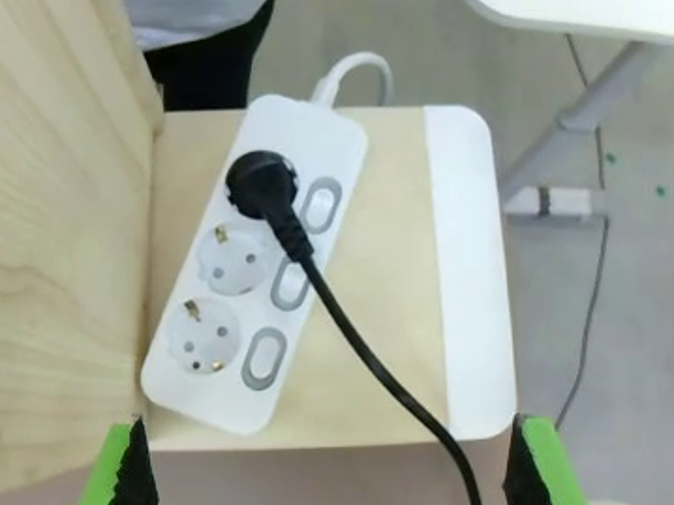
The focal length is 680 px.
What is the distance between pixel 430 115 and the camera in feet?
1.352

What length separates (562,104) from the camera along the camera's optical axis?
1501 mm

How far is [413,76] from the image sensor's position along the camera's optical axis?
1.488 metres

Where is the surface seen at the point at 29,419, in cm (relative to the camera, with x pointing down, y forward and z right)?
(5.0, 18.5, -9.2)

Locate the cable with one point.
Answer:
[402, 395]

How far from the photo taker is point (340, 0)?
1521mm

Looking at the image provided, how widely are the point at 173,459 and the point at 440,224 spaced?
0.217m

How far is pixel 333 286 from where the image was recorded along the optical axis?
384mm

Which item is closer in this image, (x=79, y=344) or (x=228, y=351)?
(x=79, y=344)

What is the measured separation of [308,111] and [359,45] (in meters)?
1.196

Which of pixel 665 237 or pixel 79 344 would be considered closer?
pixel 79 344

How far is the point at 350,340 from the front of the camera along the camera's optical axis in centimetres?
34.7

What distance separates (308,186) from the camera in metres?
0.357

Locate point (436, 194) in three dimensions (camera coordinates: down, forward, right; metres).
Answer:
(-0.034, 0.400, 0.059)

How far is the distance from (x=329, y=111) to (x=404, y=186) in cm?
6.6

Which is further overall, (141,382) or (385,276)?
(385,276)

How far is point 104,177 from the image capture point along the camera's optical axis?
11.16 inches

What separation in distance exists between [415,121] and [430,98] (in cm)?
111.1
